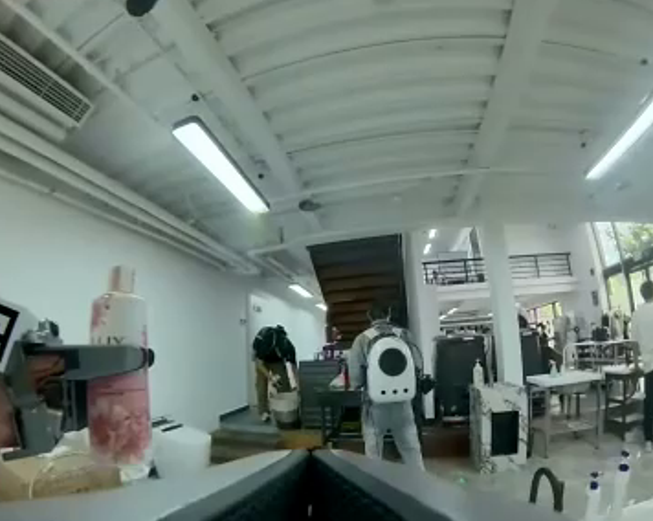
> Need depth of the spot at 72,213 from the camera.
It's 1.82 m away.
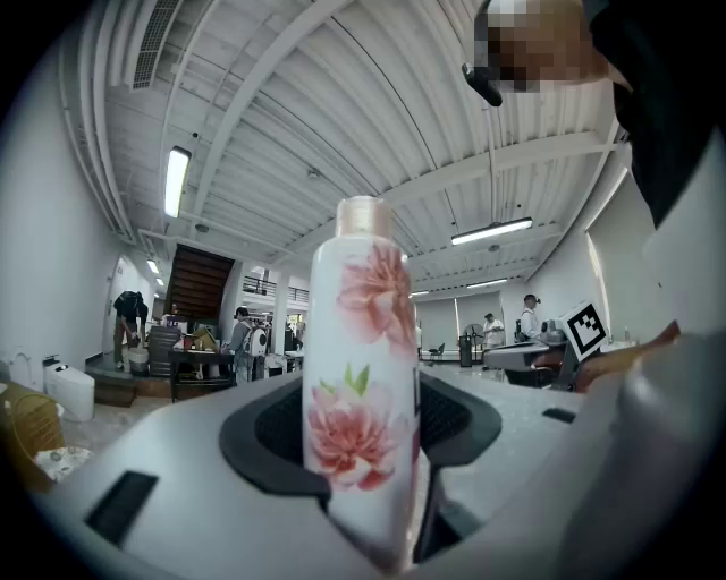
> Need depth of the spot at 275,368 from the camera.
It's 2.74 m away.
